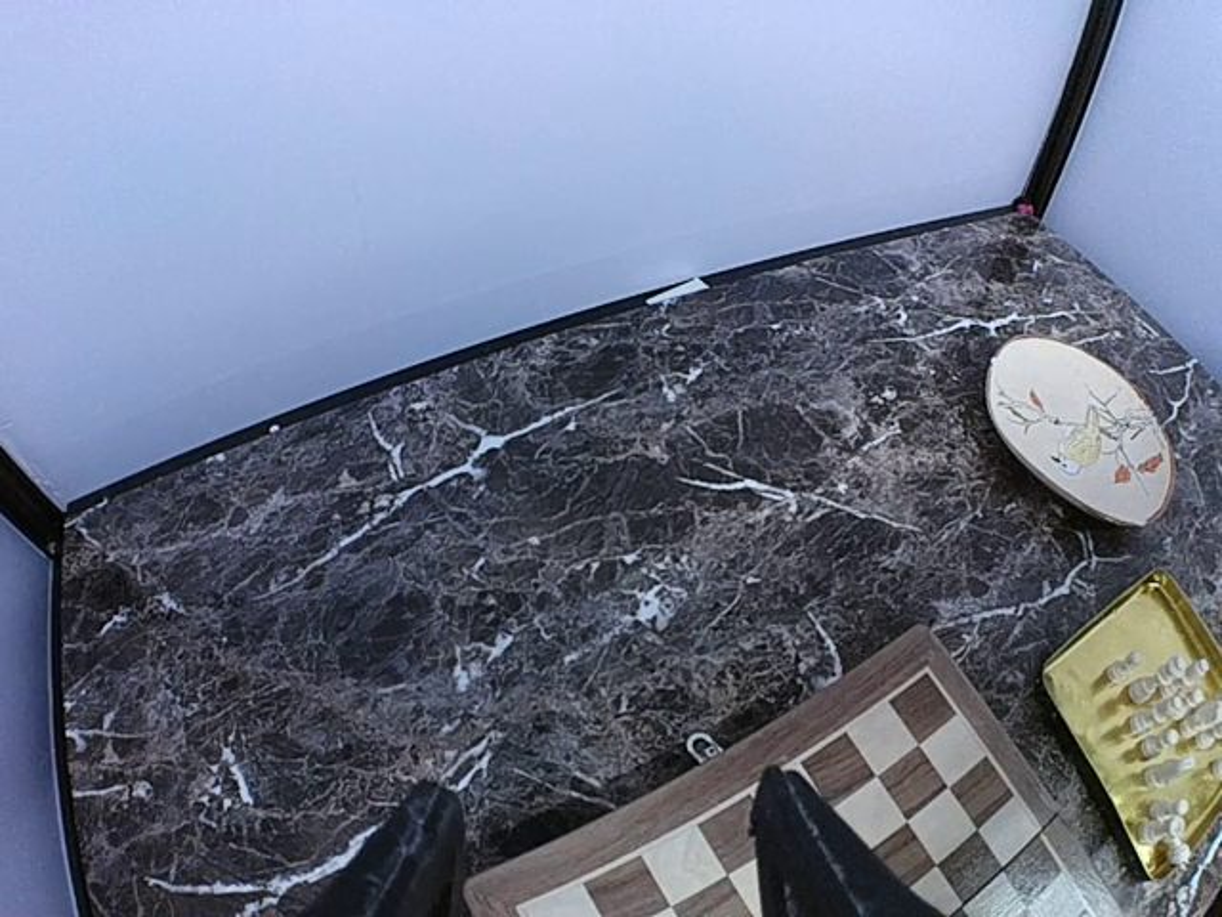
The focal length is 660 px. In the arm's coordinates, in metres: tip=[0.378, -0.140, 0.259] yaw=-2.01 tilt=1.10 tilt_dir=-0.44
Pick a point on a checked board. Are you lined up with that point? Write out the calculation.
Checked board: pixel (902, 746)
Going straight down, the gripper lands at: (601, 876)
Offset right in the picture ≈ 0.158 m
Offset up in the picture ≈ 0.054 m
Picture right, in the arm's axes = (cos(yaw), sin(yaw)) = (cos(-2.01), sin(-2.01)) = (-0.425, -0.905)
Picture up, in the arm's axes = (-sin(yaw), cos(yaw)) = (0.905, -0.425)
Move = offset right * picture right + offset up * picture up = 0.158 * (-0.425, -0.905) + 0.054 * (0.905, -0.425) = (-0.018, -0.166) m
Target = tip + move = (0.378, -0.140) + (-0.018, -0.166) = (0.360, -0.306) m
Distance to move = sqrt((-0.018)^2 + (-0.166)^2) = 0.167 m
Lined up (within 0.02 m)? 0.167 >= 0.02, so no
